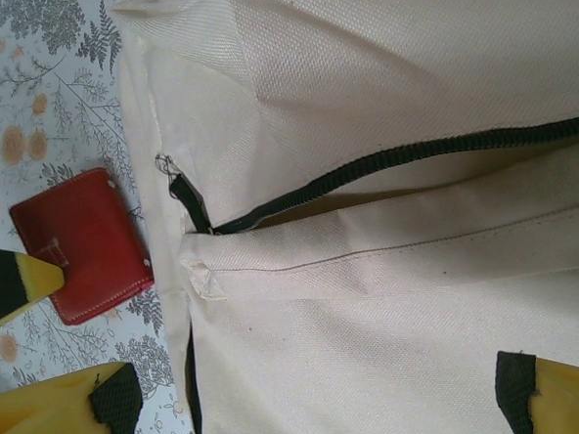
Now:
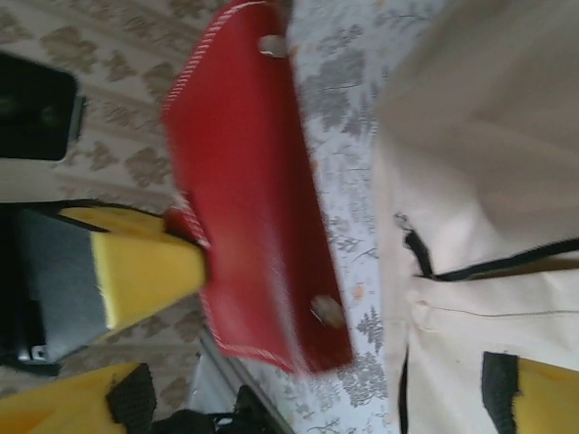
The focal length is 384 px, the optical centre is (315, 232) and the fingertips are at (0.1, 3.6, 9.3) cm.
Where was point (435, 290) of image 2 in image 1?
[215, 248]
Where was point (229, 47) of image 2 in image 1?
out of view
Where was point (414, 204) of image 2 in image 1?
[177, 138]
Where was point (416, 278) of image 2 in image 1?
[190, 235]
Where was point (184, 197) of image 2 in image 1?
out of view
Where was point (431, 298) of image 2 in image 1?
[212, 259]
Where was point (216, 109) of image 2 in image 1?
out of view
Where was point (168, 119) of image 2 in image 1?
out of view
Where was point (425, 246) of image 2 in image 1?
[197, 193]
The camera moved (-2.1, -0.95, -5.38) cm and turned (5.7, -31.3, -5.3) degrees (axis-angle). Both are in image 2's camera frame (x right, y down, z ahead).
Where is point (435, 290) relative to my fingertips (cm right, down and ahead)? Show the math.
Match in image 1: (215, 248)
Lens distortion: small
Without the rotation = (215, 248) rotated by (-5.7, 31.3, 5.3) degrees = (427, 288)
Shift in x = 427 - 435 = -8 px, too small to triangulate
Depth by eye ≈ 21.5 cm
Right of the camera = (x - centre x) · depth / focal length = (435 - 315) · 21.5 / 384 = 6.7 cm
Down from the camera = (y - centre y) · depth / focal length = (290 - 232) · 21.5 / 384 = 3.2 cm
From the fingertips = (right, down, depth) - fingertips = (6.7, 3.2, 21.5) - (0.1, 3.6, 9.3) = (6.6, -0.4, 12.2) cm
Between the fingers? no
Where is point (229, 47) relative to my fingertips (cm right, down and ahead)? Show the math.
Match in image 1: out of view, so can't triangulate
Depth by eye ≈ 10.5 cm
Right of the camera = (x - centre x) · depth / focal length = (229 - 315) · 10.5 / 384 = -2.4 cm
Down from the camera = (y - centre y) · depth / focal length = (47 - 232) · 10.5 / 384 = -5.1 cm
From the fingertips = (right, down, depth) - fingertips = (-2.4, -5.1, 10.5) - (0.1, 3.6, 9.3) = (-2.5, -8.7, 1.2) cm
Between the fingers? no
